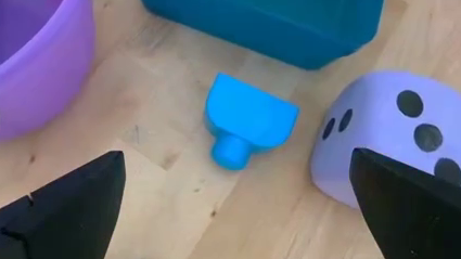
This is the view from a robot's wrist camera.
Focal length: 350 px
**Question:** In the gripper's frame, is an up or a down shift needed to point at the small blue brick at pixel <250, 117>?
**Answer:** down

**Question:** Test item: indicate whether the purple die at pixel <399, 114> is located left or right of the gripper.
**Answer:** right

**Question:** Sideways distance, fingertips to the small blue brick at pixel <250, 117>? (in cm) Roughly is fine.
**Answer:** 2 centimeters right

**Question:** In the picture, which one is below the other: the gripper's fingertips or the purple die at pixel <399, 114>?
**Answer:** the gripper's fingertips

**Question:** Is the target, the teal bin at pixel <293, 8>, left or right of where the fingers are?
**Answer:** right

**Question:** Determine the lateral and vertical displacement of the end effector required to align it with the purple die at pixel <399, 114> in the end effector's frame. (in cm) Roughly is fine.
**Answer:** 10 centimeters right, 2 centimeters down

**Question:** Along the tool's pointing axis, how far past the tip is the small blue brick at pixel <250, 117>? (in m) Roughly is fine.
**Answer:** 0.13 meters

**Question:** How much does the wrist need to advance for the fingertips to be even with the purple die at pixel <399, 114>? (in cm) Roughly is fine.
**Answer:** 9 centimeters

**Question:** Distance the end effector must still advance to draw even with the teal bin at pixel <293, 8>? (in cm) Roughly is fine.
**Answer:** 22 centimeters

